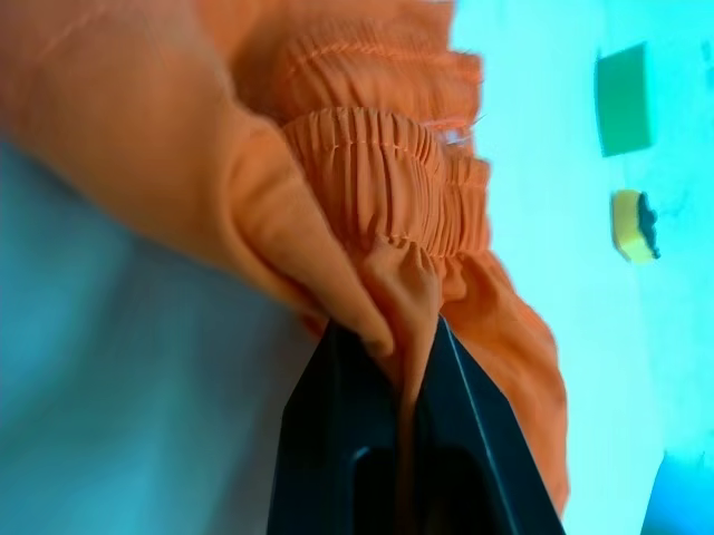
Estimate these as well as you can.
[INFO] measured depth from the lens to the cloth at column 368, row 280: 7.0 cm
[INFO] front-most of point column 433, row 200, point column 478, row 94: point column 433, row 200
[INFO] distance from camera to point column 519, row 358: 11.6 cm
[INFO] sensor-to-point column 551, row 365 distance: 11.7 cm
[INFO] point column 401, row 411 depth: 6.3 cm
